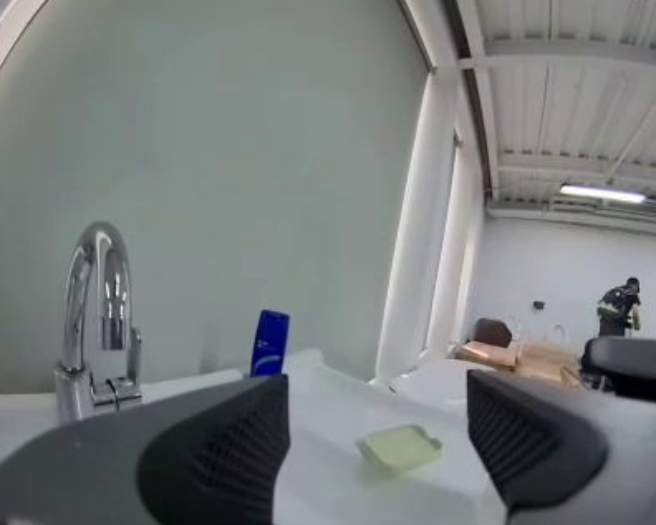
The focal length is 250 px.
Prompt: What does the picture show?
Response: A gripper's two dark fingers are over a white sink area with a chrome faucet, a blue bottle and a pale green item, with a person in the background.

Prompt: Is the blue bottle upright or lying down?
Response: Upright

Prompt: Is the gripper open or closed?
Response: Open

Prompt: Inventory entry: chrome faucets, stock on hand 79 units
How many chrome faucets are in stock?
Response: 79 units

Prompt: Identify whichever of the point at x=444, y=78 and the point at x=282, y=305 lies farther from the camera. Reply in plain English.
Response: The point at x=444, y=78 is the more distant one.

